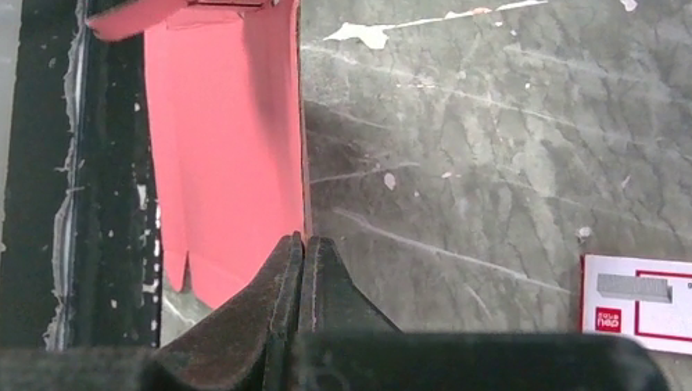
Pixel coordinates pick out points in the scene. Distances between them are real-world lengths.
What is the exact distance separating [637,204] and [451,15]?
0.130 meters

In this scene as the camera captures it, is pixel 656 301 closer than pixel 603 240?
Yes

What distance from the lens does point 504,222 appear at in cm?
28.8

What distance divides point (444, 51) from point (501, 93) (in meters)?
0.037

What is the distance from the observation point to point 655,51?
0.917 ft

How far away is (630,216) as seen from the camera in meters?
0.271

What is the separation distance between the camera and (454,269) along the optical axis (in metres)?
0.291

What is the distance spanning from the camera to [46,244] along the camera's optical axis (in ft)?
1.192

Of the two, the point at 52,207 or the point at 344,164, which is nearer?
the point at 344,164

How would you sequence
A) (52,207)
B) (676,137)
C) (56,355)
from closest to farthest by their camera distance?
(56,355) → (676,137) → (52,207)

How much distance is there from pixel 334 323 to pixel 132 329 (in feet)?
0.925

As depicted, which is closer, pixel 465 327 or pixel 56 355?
pixel 56 355

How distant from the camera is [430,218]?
299 millimetres

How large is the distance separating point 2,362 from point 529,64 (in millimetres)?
294

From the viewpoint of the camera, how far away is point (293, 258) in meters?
0.127

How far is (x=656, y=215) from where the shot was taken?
268 mm

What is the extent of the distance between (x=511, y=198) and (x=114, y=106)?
243 mm

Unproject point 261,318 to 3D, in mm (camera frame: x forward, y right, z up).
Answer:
(92, -13, -19)

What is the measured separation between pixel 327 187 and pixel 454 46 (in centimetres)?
9.8

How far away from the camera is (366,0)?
329mm

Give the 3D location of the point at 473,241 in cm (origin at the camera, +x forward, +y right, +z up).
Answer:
(29.1, 6.1, -2.2)

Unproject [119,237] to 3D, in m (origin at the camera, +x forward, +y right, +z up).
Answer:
(0.352, -0.133, -0.025)

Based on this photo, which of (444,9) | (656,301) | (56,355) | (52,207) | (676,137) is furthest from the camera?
(52,207)
